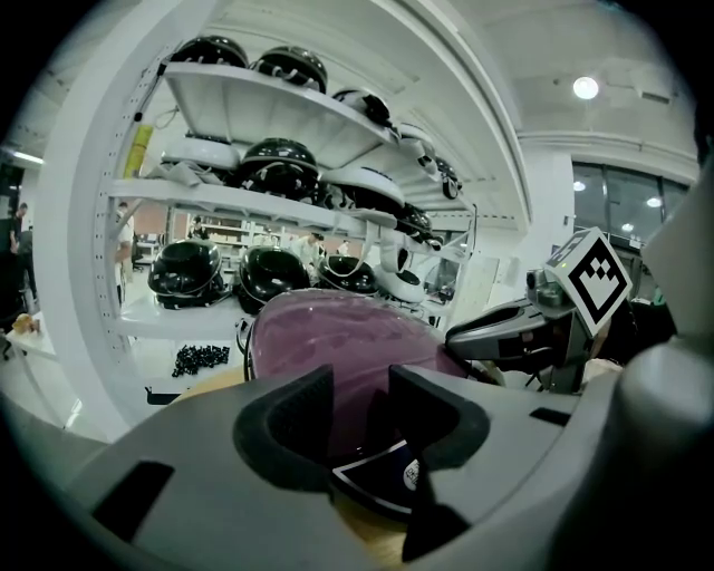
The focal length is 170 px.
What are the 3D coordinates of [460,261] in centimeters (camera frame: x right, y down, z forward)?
(76.0, -15.7, 115.1)

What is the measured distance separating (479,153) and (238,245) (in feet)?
18.195

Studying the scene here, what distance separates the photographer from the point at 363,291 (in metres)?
0.788

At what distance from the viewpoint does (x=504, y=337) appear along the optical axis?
11.9 cm

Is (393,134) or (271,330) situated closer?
(271,330)

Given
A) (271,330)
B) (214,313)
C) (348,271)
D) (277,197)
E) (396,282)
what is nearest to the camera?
(271,330)

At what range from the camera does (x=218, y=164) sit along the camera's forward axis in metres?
0.356

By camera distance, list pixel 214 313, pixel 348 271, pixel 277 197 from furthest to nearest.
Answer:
pixel 348 271, pixel 214 313, pixel 277 197

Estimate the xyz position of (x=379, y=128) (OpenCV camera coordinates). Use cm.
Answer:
(8.7, -62.7, 54.5)

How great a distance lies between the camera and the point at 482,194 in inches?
96.86

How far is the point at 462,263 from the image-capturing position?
3.892ft

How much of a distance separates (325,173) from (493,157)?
6.420ft

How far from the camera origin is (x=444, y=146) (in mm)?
1666

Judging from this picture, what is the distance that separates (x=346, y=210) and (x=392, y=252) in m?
0.255

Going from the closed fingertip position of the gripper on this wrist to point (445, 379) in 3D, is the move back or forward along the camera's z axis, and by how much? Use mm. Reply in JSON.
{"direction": "back", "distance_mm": 40}

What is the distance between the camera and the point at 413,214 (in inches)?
32.52

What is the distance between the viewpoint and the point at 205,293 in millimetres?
531

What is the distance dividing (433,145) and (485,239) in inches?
160.26

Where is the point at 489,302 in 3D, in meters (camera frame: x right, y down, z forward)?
(2.927, 0.458, 3.231)

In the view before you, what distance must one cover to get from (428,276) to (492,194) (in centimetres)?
315.4

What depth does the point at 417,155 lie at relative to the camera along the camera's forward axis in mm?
606

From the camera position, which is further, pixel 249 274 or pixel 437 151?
pixel 437 151

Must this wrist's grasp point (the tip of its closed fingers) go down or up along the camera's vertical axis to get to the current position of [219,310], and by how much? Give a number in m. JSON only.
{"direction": "down", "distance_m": 0.055}

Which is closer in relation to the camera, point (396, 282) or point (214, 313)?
point (214, 313)

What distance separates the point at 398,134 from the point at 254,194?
645mm

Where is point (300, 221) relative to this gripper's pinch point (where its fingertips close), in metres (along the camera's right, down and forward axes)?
(-0.212, -0.270, 0.451)

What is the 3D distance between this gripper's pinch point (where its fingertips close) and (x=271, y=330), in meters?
0.086
